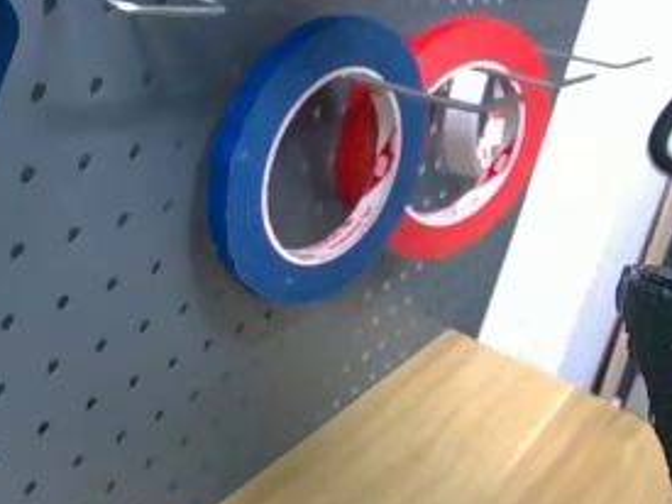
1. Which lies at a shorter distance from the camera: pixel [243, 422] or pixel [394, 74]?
pixel [394, 74]
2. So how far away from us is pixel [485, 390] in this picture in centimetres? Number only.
65.4
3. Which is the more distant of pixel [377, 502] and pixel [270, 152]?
pixel [377, 502]
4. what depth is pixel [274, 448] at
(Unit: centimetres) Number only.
50.9
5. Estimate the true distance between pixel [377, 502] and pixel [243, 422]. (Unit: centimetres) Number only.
8.9
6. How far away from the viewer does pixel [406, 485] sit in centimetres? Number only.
52.7
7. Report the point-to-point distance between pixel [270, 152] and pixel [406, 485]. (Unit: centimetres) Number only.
24.7
